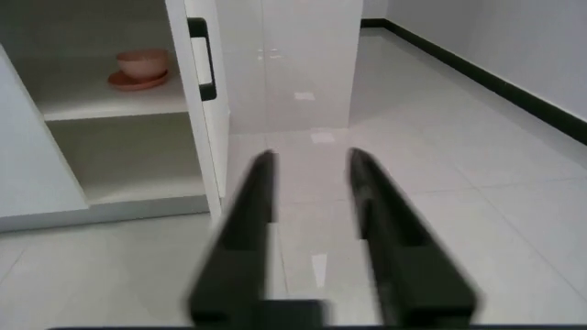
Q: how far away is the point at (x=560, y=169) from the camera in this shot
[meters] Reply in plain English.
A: Depth: 1.198 m.
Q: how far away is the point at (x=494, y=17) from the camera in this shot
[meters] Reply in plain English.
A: Depth: 1.684 m.
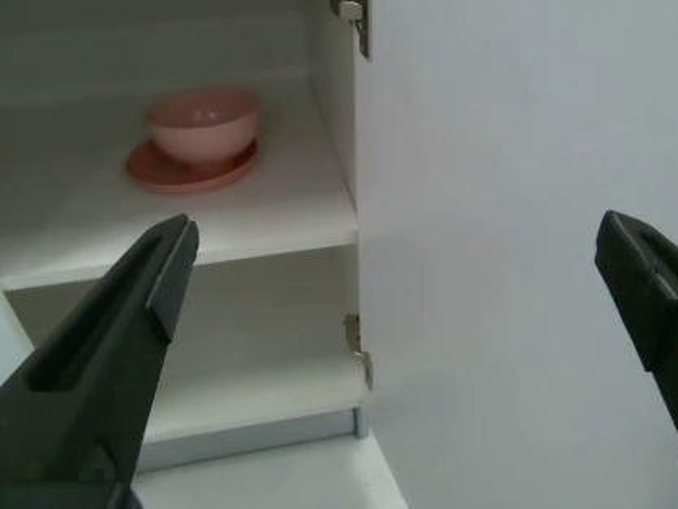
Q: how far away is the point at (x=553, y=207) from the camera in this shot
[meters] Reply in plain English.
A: Depth: 0.244 m.
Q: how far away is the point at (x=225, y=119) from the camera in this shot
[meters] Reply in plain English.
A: Depth: 0.704 m.
